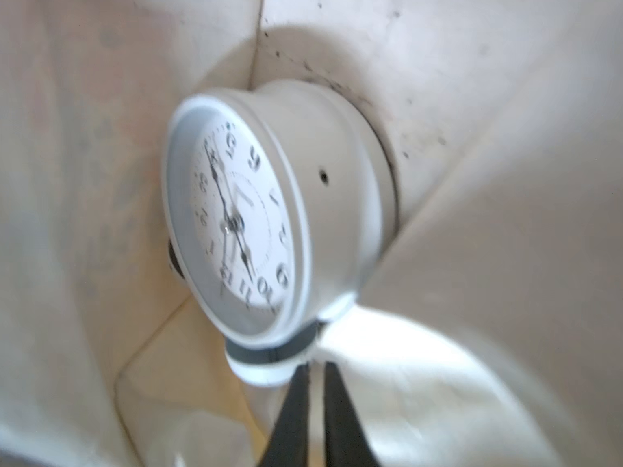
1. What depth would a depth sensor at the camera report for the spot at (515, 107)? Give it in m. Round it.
About 0.07 meters
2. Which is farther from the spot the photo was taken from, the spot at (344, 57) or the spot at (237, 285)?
The spot at (237, 285)
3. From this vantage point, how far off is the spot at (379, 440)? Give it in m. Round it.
About 0.12 meters
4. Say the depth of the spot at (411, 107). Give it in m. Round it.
About 0.09 meters
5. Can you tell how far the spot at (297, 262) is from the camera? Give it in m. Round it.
About 0.10 meters
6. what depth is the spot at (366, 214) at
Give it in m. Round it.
About 0.11 meters
